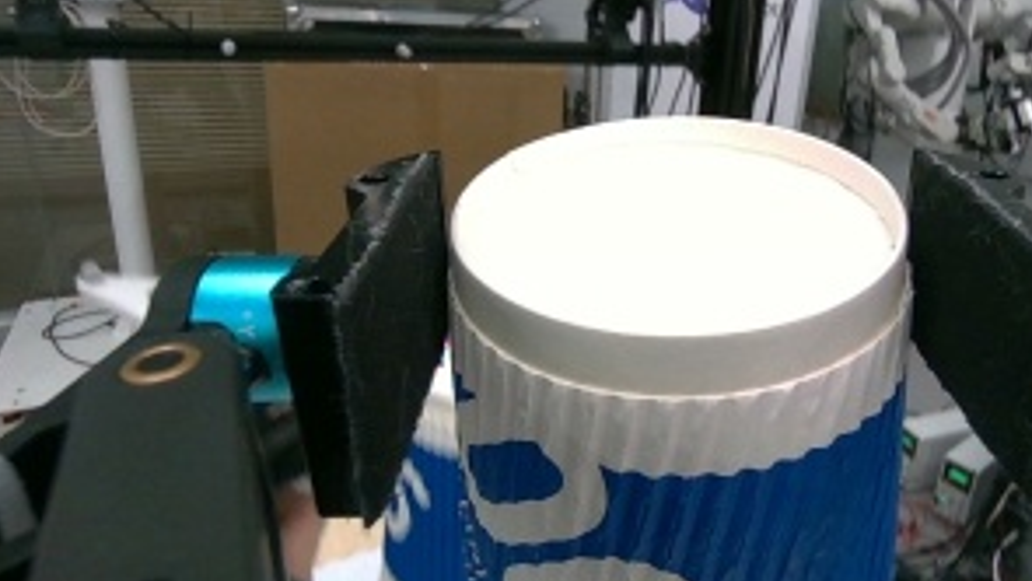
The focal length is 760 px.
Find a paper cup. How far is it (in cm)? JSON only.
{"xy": [680, 278], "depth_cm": 8.4}
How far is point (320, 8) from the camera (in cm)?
208.4
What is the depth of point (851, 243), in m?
0.09
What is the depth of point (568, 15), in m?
2.26
